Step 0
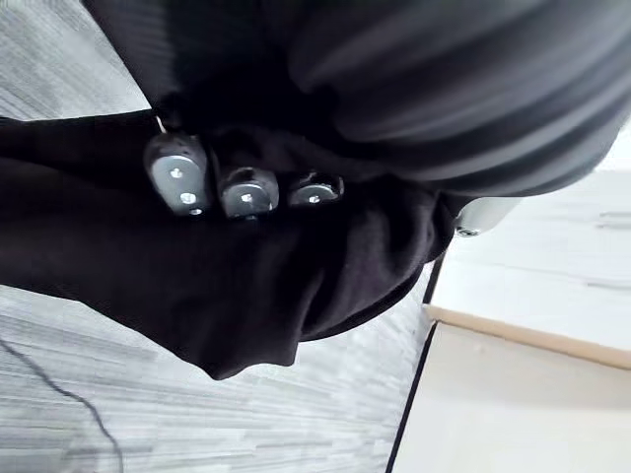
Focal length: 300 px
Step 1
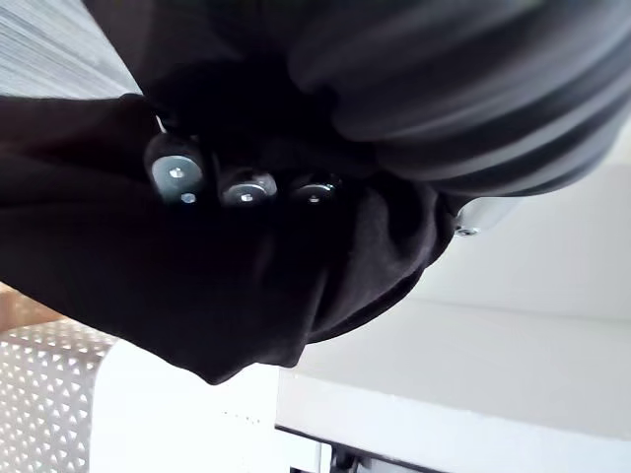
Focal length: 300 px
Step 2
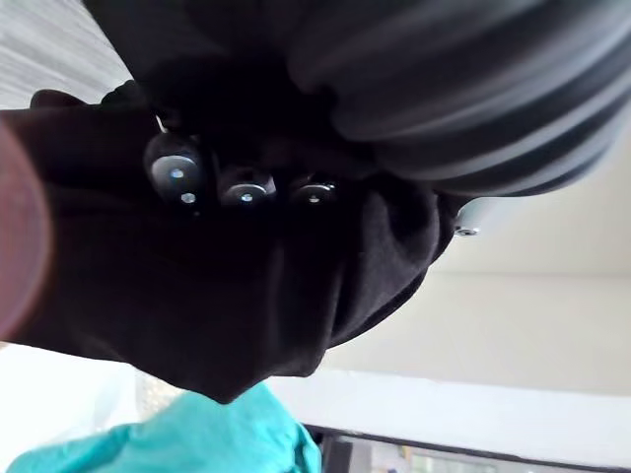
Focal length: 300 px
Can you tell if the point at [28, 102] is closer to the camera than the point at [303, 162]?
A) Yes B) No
B
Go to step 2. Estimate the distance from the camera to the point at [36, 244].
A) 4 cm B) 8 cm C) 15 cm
B
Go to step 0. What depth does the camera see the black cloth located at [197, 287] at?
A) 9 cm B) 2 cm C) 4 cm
A
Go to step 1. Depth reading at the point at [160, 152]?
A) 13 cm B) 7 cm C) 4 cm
B
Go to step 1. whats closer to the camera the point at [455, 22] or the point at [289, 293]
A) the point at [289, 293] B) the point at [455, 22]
B
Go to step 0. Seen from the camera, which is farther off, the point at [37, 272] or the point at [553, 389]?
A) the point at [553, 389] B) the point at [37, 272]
A
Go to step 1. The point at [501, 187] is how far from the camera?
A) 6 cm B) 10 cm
A
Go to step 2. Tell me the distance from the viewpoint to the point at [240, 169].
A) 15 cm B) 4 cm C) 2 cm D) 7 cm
D
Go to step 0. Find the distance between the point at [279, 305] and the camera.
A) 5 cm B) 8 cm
B
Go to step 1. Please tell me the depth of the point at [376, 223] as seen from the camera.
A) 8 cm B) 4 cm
A
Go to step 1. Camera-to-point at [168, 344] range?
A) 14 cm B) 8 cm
B
